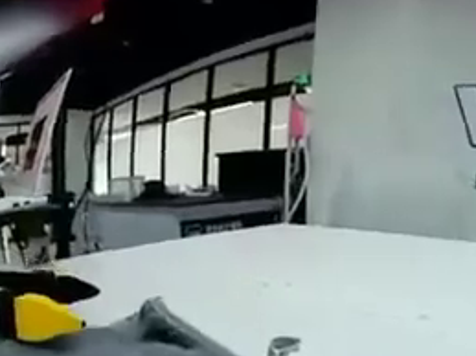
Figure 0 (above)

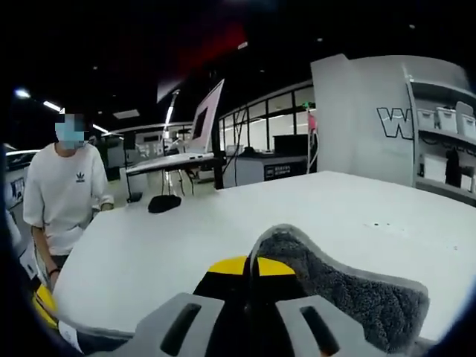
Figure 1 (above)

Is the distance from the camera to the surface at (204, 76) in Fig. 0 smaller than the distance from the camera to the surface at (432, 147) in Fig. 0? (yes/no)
No
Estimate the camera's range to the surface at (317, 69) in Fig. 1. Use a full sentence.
The surface at (317, 69) in Fig. 1 lies at roughly 6.6 ft from the camera.
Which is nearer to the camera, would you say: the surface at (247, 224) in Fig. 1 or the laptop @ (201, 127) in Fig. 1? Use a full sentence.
Between the laptop @ (201, 127) in Fig. 1 and the surface at (247, 224) in Fig. 1, the nearer to the camera turns out to be the surface at (247, 224) in Fig. 1.
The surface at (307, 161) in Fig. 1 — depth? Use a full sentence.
The surface at (307, 161) in Fig. 1 lies at roughly 8.4 ft from the camera.
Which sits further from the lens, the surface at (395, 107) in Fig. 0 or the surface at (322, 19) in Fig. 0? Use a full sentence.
Seen from the camera, of the surface at (322, 19) in Fig. 0 and the surface at (395, 107) in Fig. 0 the further one is the surface at (322, 19) in Fig. 0.
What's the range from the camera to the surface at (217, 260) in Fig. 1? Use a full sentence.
The depth of the surface at (217, 260) in Fig. 1 is 0.7 ft.
